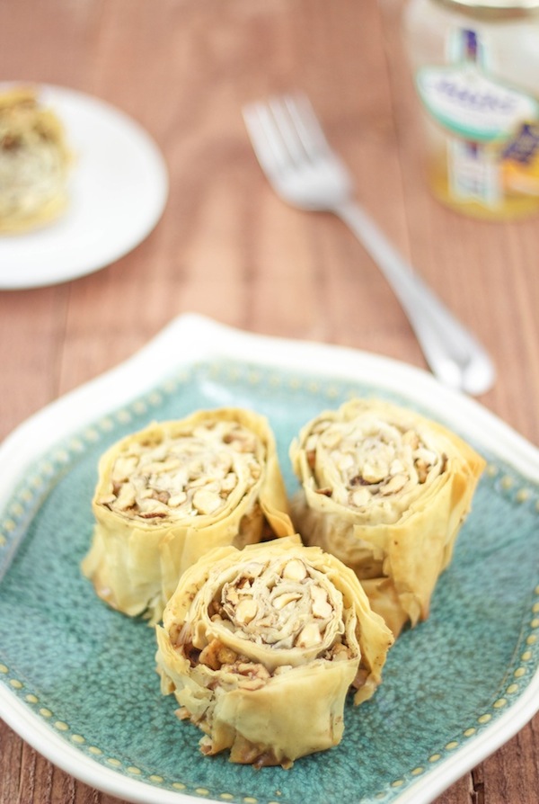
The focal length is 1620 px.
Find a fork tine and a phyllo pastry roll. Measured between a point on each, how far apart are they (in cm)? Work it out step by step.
Fork tine: pixel (265, 138), depth: about 70.0 cm
Phyllo pastry roll: pixel (384, 498), depth: about 48.5 cm
Offset in the image plane: about 14.8 cm
Depth offset = 70.0 - 48.5 = 21.5 cm
Total distance = sqrt(offset in the image plane^2 + depth offset^2) = sqrt(14.8^2 + 21.5^2) = 26.1 cm
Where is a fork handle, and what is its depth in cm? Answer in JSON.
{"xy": [425, 310], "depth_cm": 62.2}
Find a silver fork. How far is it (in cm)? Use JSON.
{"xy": [334, 192], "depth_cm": 67.7}
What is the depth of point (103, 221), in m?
0.641
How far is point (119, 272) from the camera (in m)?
0.649
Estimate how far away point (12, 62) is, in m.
0.751
